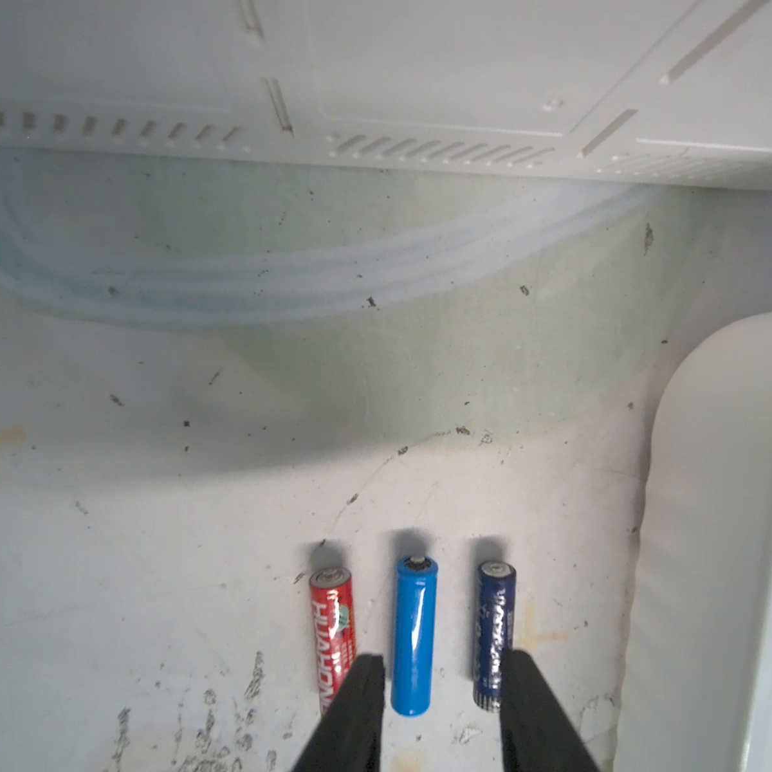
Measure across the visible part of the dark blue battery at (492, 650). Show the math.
Physical size ≈ 5.0 cm
Edge pixels: (490, 710), (497, 561)
Apparent size = √((497 - 490)² + (710 - 561)²) = 149 px
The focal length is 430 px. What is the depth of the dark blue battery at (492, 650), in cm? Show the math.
Distance from the camera = focal length × physical size / apparent size = 430 × 5.0 / 149 = 14.4 cm
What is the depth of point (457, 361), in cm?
14.2
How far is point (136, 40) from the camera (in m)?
0.073
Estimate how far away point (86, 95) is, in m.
0.089
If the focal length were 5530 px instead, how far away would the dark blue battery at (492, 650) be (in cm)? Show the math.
Distance from the camera = focal length × physical size / apparent size = 5530 × 5.0 / 149 = 185.6 cm
